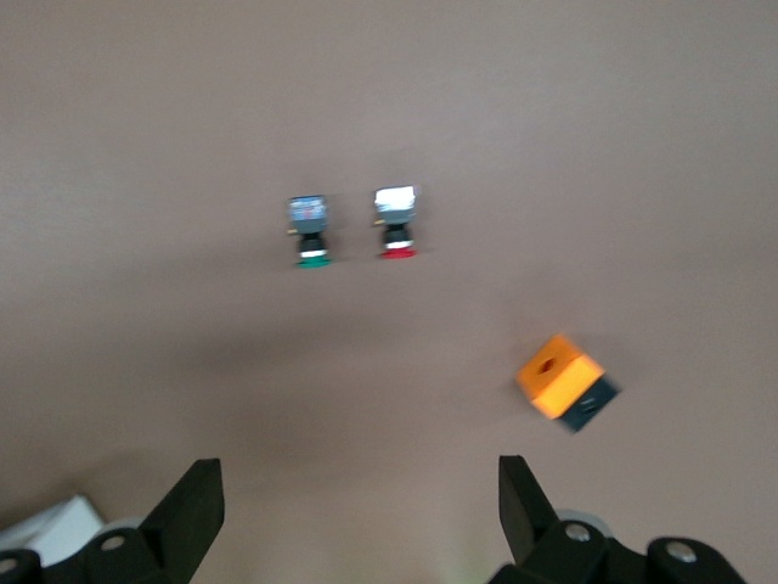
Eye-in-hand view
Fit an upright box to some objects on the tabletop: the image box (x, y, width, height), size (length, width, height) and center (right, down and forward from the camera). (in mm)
orange and black block: [517, 335, 101, 97]; [78, 71, 78]; [201, 101, 543] mm
small bottle with green base: [288, 196, 43, 73]; [77, 40, 28]; [-88, -68, 527] mm
small bottle with red base: [374, 186, 43, 73]; [77, 43, 26]; [7, -78, 526] mm

